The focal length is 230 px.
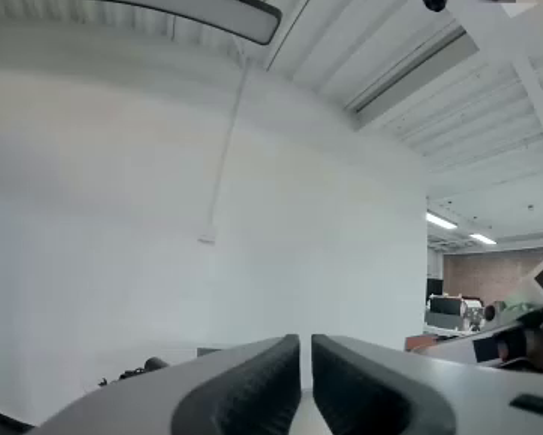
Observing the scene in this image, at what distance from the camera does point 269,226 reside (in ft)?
4.37

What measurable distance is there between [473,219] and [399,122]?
344.0 cm

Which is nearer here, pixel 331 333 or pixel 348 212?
pixel 331 333

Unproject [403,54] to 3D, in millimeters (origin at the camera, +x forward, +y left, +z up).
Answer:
(1145, -824, 1072)

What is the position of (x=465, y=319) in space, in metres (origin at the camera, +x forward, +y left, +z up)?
(2.643, -3.042, -1.633)

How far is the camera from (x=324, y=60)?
137.5 centimetres

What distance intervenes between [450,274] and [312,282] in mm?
6149

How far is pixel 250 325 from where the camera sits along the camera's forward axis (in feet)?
3.89

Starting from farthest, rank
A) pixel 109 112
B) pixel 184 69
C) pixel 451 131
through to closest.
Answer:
1. pixel 451 131
2. pixel 184 69
3. pixel 109 112

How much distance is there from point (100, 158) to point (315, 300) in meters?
1.47

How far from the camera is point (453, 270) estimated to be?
5064 mm

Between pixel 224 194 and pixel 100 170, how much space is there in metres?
0.68

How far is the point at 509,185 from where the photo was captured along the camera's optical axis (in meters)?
2.10

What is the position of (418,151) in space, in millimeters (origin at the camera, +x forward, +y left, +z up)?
(2073, -1550, 726)

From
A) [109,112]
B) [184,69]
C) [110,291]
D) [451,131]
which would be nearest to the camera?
[110,291]

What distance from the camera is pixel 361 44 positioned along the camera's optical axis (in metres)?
1.17

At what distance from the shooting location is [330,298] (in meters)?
1.39

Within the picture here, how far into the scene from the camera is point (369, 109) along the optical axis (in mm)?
1636

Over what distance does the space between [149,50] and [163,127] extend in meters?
0.62

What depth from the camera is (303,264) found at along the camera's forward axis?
1365 millimetres

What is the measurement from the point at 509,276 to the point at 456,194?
3663 millimetres

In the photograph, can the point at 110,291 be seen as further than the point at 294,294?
No

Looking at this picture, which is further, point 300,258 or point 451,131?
point 451,131
